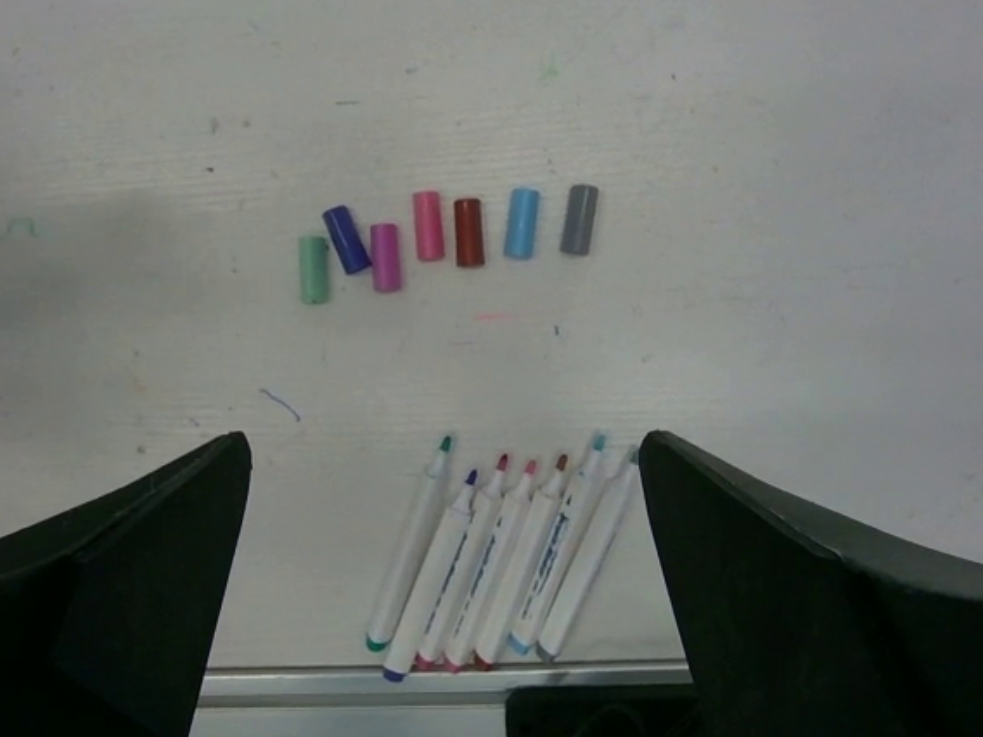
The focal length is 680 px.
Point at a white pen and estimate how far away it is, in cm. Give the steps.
Location: (584, 570)
Edge pixels: (544, 660), (636, 452)
Span in the image = sqrt((636 - 544)^2 + (660 - 452)^2) = 227 px
Physical span ≈ 10.9 cm
Distance from the camera = focal length * physical span / span in the image = 680 * 10.9 / 227 = 32.7 cm
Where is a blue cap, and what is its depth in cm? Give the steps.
Location: (526, 198)
Edge pixels: (517, 258), (526, 186)
Span in the image = sqrt((526 - 517)^2 + (258 - 186)^2) = 73 px
Physical span ≈ 3.2 cm
Distance from the camera = focal length * physical span / span in the image = 680 * 3.2 / 73 = 29.8 cm
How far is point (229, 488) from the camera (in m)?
0.135
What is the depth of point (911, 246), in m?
0.303
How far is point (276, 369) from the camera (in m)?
0.325
